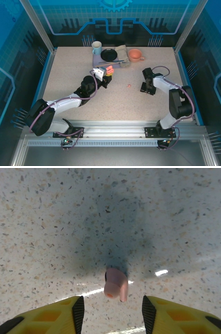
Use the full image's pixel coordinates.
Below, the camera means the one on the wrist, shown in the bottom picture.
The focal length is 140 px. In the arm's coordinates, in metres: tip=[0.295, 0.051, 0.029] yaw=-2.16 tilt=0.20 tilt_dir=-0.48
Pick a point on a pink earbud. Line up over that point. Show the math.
Pink earbud: at (116, 286)
Going straight down, the gripper lands at: (113, 299)
Error right in the image ≈ 0.002 m
Error up in the image ≈ 0.009 m
Image right, in the arm's axes = (cos(yaw), sin(yaw)) = (cos(-2.16), sin(-2.16)) = (-0.556, -0.831)
Image up, in the arm's axes = (-sin(yaw), cos(yaw)) = (0.831, -0.556)
Move = error right · image right + error up · image up = 0.002 · (-0.556, -0.831) + 0.009 · (0.831, -0.556) = (0.006, -0.007) m
New position = tip + move = (0.295, 0.051) + (0.006, -0.007) = (0.301, 0.044) m
Length of the move = √(0.006² + (-0.007)²) = 0.009 m
Already lined up (within 0.02 m)? 0.009 < 0.02, so yes
